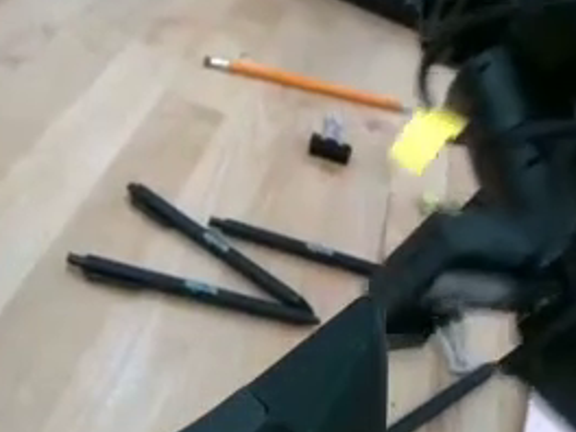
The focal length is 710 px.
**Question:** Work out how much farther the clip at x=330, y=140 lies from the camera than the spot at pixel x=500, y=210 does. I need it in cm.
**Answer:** 29.4 cm

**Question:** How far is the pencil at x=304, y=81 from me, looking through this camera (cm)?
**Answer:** 63.1 cm

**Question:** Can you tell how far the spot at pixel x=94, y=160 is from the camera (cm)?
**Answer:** 49.2 cm

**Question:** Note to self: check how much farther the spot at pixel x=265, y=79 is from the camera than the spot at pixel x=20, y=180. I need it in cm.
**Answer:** 15.6 cm

